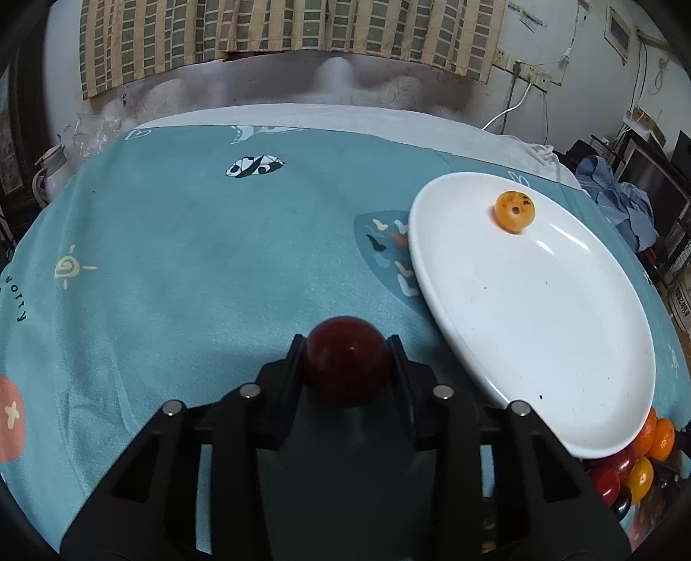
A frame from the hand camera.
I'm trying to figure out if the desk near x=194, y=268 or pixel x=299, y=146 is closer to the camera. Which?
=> desk near x=194, y=268
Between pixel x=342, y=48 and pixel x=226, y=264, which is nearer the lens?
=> pixel x=226, y=264
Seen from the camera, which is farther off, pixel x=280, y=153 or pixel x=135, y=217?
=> pixel x=280, y=153
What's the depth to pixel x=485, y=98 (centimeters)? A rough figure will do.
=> 74
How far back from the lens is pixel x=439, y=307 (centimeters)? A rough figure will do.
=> 11
